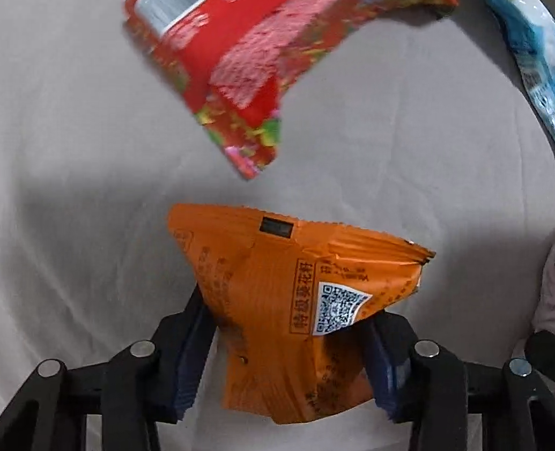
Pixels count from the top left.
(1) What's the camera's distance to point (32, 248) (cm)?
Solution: Approximately 10.3 cm
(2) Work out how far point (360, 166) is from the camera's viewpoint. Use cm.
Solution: Approximately 10.6 cm
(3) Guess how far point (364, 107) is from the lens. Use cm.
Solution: Approximately 10.3 cm
